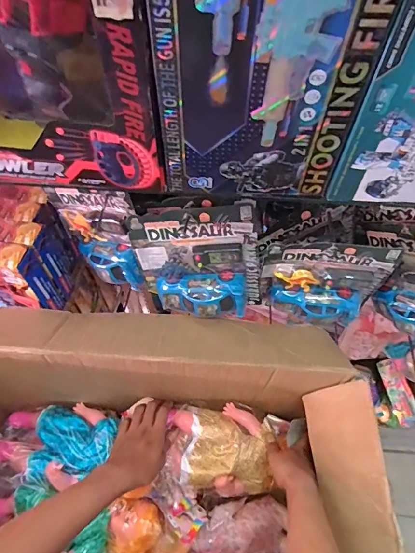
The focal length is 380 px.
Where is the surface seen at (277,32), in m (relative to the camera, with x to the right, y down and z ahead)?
(0.053, -0.184, 0.282)

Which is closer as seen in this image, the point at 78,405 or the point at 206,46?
the point at 206,46

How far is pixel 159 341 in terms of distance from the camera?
60.7 centimetres

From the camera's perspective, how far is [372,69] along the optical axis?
0.304m

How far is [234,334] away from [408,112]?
1.378ft

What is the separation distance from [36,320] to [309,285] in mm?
474

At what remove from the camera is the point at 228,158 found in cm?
39.0

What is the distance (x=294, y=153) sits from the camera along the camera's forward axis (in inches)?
15.08

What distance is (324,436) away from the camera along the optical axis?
60.8 cm

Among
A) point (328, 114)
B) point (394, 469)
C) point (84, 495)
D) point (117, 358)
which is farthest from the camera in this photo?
point (394, 469)

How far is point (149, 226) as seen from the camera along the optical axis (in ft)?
1.910

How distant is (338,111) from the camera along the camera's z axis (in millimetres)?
339

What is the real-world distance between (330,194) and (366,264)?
0.646 feet

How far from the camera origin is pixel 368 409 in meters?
0.549

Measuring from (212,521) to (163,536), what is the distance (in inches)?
3.44

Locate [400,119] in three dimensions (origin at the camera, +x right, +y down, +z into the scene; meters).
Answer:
(0.176, -0.143, 0.343)

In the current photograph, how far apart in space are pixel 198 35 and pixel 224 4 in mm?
29

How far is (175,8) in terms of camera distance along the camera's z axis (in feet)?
0.890

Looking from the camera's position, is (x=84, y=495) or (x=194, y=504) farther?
(x=194, y=504)

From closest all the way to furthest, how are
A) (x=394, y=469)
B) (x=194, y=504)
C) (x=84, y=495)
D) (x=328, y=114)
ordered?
1. (x=328, y=114)
2. (x=84, y=495)
3. (x=194, y=504)
4. (x=394, y=469)

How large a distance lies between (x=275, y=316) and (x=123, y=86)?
751mm

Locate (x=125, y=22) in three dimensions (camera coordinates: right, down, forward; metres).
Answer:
(-0.064, -0.198, 0.292)

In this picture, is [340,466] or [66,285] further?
[66,285]
